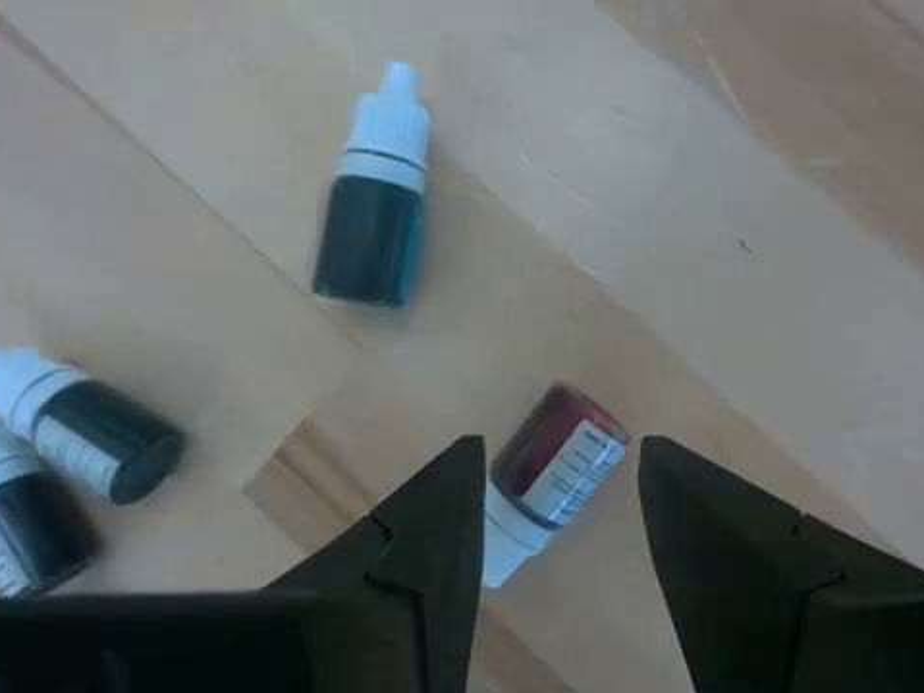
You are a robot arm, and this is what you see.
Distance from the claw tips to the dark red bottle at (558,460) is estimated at 0.6 centimeters.
